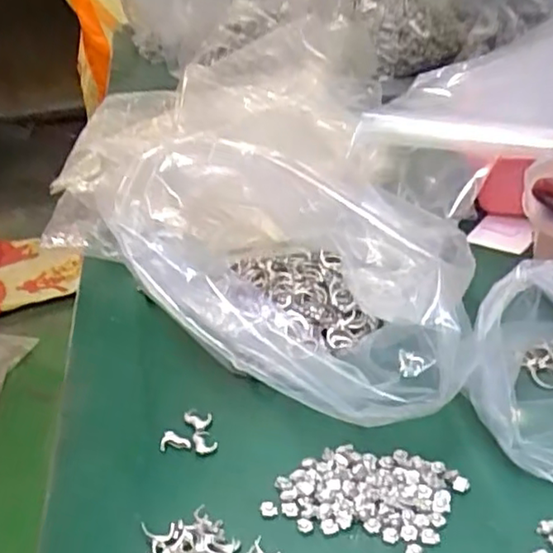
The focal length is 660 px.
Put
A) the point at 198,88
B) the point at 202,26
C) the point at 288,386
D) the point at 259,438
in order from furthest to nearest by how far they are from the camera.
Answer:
1. the point at 202,26
2. the point at 198,88
3. the point at 259,438
4. the point at 288,386

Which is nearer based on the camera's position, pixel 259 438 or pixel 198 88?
pixel 259 438

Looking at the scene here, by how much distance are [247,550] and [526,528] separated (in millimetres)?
158

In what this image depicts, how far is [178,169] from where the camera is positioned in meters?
0.431

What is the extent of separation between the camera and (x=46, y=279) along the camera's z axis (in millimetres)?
1857

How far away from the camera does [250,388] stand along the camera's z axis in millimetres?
477

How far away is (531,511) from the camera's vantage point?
15.11 inches

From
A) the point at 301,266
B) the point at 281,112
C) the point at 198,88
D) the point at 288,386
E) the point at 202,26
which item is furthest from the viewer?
the point at 202,26

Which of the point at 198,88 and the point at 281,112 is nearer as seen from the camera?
the point at 281,112

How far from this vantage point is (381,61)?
0.957 meters

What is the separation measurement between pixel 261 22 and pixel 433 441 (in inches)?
28.85

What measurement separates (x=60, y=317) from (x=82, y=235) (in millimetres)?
1128

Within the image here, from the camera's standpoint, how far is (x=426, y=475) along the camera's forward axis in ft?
1.317

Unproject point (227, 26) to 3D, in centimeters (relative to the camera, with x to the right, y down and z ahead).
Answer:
(-7.4, -36.5, 99.8)

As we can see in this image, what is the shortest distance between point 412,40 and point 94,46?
792 millimetres

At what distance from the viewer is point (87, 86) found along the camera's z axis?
1.596 metres

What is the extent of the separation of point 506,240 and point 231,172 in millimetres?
312

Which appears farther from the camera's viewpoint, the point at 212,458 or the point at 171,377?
the point at 171,377

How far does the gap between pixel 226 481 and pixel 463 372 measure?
0.161 meters

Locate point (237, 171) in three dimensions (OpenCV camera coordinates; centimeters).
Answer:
(-2.6, -6.8, 43.5)

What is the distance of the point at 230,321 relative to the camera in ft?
1.322

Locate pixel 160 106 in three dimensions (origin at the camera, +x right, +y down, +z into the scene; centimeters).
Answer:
(-16.4, -23.7, 93.6)

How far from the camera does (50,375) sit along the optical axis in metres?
1.566
